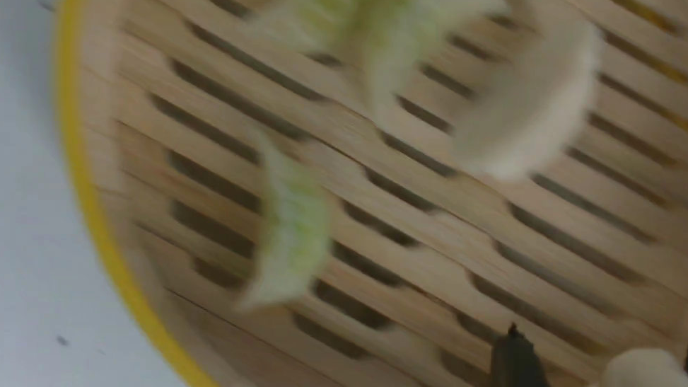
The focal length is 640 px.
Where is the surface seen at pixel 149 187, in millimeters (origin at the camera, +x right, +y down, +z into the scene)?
(-64, -2, 215)

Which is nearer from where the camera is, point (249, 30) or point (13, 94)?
point (249, 30)

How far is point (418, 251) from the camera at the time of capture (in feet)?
0.716

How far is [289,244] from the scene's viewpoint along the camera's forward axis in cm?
21.4

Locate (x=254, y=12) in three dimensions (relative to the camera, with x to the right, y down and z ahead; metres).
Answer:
(-0.030, -0.061, 0.223)

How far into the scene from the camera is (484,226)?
21.9 centimetres

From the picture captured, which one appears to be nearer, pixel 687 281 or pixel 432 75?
pixel 687 281

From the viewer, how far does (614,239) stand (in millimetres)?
209

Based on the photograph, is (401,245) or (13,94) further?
(13,94)

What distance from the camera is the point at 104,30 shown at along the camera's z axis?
0.713ft

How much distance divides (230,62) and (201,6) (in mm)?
21

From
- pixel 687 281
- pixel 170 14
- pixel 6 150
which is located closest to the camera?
pixel 687 281

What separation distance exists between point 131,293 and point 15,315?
0.247ft

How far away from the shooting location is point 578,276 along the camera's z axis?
21.1cm

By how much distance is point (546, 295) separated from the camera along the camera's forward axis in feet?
0.698

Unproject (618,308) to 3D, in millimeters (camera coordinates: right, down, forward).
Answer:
(90, 38, 208)

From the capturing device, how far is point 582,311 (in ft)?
0.691

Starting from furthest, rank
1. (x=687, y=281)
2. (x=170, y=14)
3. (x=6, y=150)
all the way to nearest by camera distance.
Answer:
(x=6, y=150) → (x=170, y=14) → (x=687, y=281)

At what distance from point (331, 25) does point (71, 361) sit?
0.515 feet

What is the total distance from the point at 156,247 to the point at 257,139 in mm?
49

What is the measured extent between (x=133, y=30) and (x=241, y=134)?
4.9 cm

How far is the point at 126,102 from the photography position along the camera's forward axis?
0.217 m
